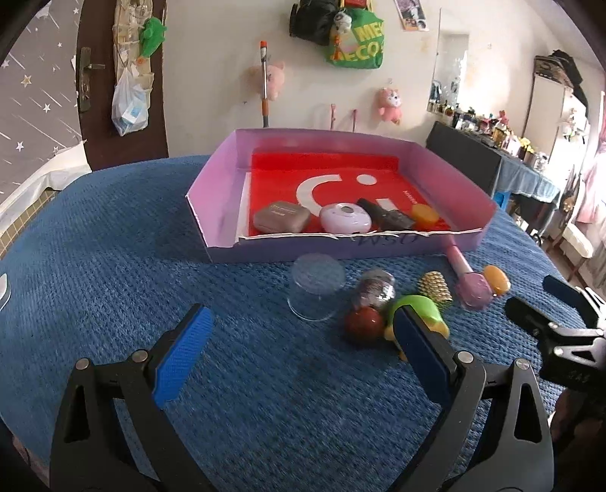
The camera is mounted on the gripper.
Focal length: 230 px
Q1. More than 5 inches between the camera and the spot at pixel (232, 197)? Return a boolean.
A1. True

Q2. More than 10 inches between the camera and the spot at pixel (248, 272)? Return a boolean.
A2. False

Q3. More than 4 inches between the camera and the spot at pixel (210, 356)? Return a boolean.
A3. True

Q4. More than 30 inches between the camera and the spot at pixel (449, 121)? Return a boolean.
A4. True

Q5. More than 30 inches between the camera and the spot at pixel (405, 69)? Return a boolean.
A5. True

